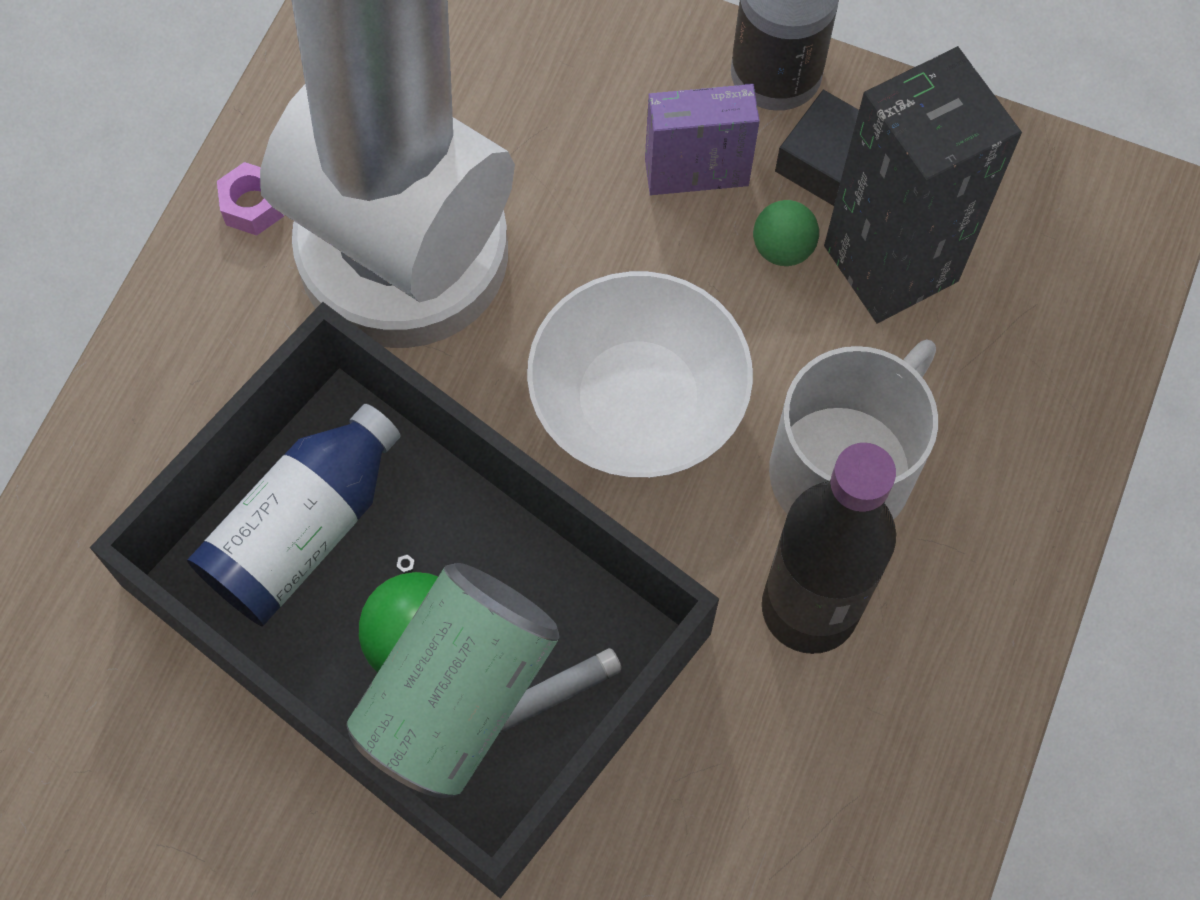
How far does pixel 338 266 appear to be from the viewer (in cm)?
113.1

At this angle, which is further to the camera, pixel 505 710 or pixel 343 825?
pixel 343 825

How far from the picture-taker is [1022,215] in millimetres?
1187

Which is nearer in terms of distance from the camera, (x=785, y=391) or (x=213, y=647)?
(x=213, y=647)

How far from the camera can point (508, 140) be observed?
1206 mm

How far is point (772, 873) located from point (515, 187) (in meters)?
0.477

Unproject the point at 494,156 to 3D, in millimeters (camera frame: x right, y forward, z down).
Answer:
(-62, 1048, -172)

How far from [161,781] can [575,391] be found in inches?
13.59

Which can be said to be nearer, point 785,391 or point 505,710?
point 505,710

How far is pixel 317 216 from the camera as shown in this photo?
105.7 centimetres

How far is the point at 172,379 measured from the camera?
1140mm

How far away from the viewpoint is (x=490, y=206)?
1.090m

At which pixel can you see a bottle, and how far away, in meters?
(832, 553), 0.929 meters

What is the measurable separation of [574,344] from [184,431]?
252 millimetres

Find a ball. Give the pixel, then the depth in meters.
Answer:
[786,233], 1.136 meters

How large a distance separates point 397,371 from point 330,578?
0.444 ft

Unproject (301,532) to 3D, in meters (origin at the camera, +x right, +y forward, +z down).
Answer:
(-0.174, 1.043, 0.048)

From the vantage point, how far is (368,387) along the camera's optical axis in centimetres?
112.9

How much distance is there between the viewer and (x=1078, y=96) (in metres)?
2.262
